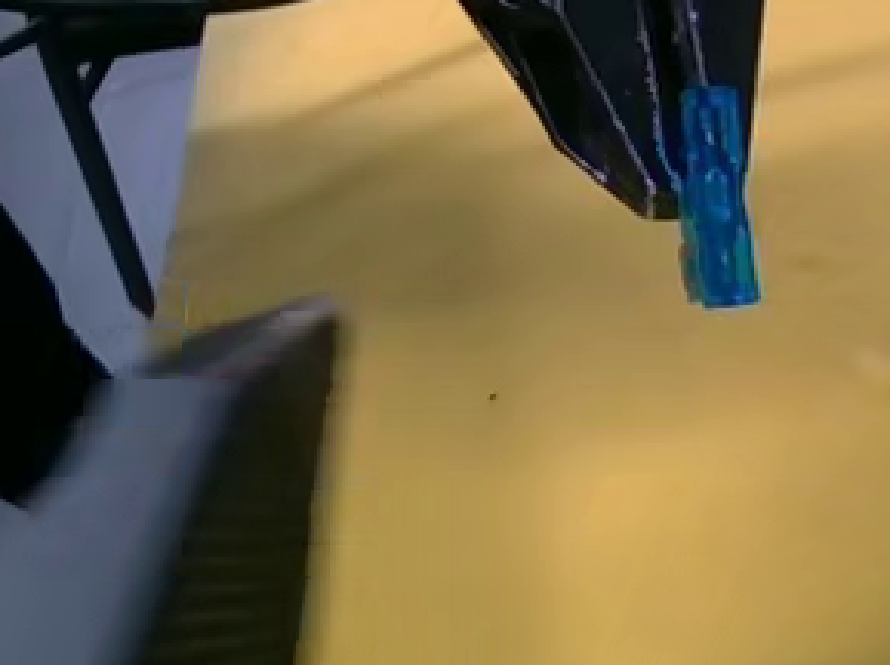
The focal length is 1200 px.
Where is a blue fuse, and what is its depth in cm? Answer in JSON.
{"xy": [709, 244], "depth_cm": 10.8}
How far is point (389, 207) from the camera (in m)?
0.335
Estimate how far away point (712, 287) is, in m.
0.108
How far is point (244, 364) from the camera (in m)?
0.080
